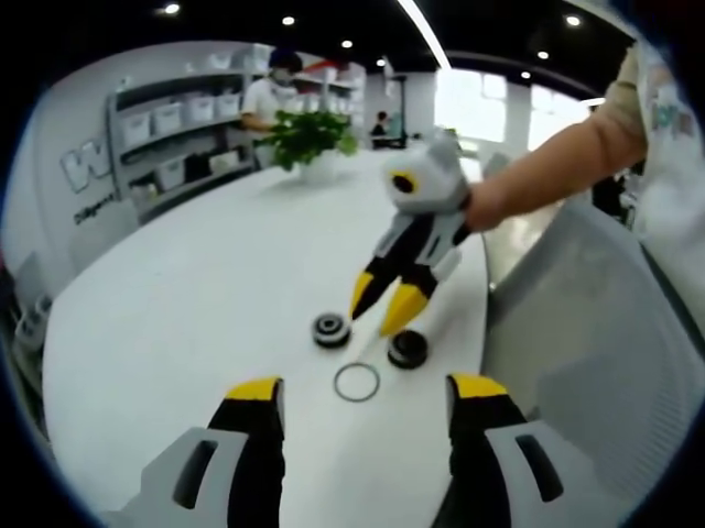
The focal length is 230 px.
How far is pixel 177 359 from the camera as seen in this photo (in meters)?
0.217

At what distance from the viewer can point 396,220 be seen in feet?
0.836

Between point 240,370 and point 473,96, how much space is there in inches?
214.53

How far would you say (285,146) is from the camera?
69.9 cm

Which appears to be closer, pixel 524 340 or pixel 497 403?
pixel 497 403

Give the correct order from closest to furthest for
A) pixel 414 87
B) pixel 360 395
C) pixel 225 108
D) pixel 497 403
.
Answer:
pixel 497 403
pixel 360 395
pixel 225 108
pixel 414 87

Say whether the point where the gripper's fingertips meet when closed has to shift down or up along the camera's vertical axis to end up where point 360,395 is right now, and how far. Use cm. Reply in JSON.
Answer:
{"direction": "down", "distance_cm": 6.0}

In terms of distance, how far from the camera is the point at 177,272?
381 millimetres

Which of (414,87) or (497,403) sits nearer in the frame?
(497,403)

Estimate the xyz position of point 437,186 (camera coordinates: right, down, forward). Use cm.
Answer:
(6.7, -7.3, 18.7)

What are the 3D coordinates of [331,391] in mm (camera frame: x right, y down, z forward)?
(-28, 116, 203)

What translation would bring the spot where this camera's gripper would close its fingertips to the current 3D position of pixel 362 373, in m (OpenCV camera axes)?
(-0.001, 0.045, 0.103)

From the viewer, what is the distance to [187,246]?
473 millimetres

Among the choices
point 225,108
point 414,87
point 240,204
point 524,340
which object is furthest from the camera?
point 414,87

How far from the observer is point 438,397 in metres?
0.190

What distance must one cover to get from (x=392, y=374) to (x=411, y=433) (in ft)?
0.216

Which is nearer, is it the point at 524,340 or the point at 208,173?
the point at 524,340

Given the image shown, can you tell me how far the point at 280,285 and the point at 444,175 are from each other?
268mm

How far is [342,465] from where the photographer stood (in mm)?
141

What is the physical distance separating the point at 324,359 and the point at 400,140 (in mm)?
2045

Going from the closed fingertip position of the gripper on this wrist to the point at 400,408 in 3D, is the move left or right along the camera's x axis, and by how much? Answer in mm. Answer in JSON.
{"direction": "right", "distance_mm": 33}

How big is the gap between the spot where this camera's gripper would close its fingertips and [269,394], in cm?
5.3

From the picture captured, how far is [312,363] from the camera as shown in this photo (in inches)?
9.01

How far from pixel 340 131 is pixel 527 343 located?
787 mm

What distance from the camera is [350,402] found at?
0.193 meters

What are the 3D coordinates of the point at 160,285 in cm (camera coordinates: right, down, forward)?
(-40.4, 3.1, 34.5)

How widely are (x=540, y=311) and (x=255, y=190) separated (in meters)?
0.953
